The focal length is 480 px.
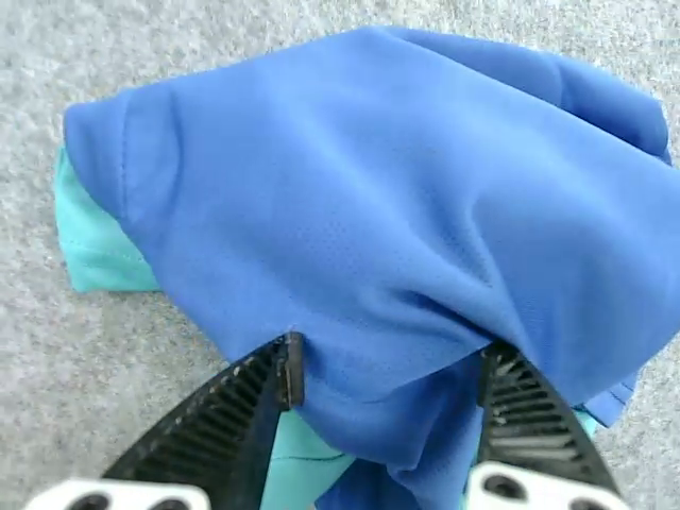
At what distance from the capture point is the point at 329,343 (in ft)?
0.409

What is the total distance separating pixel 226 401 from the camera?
0.099 metres

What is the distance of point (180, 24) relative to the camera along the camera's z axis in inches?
6.87

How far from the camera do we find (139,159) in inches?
5.43

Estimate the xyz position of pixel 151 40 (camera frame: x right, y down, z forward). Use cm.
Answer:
(-6.3, -7.4, 17.3)

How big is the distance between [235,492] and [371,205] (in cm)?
6.7

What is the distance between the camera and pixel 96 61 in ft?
0.562

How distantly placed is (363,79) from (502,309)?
68mm

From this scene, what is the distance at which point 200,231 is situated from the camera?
0.441ft

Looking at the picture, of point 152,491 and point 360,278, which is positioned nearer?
point 152,491

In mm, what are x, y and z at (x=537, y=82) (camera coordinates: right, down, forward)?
(59, -48, 139)

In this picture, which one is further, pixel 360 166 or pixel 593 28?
pixel 593 28

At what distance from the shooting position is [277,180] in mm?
123

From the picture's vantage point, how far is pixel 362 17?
0.602 feet

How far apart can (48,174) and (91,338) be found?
6.1 centimetres

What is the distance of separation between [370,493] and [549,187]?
11.7 centimetres
